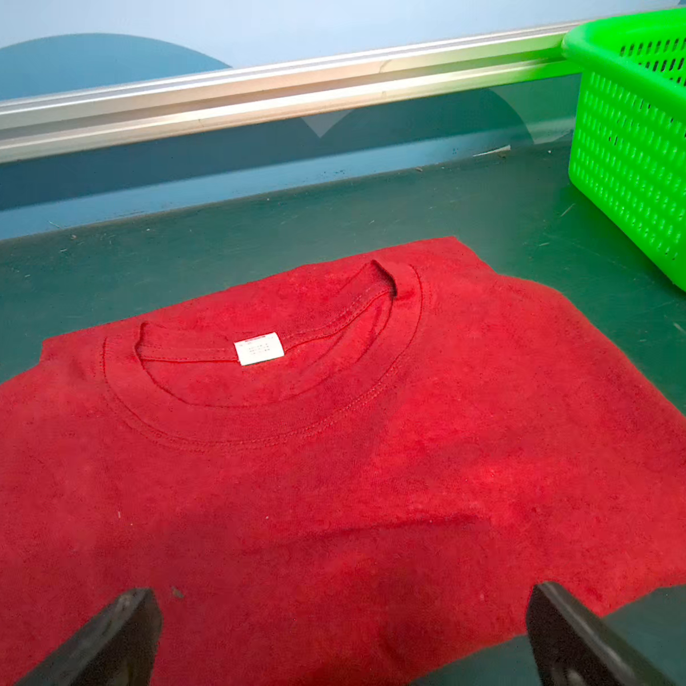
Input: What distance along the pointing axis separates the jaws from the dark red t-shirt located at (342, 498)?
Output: 5.9 cm
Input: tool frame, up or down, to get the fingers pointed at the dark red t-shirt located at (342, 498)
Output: down
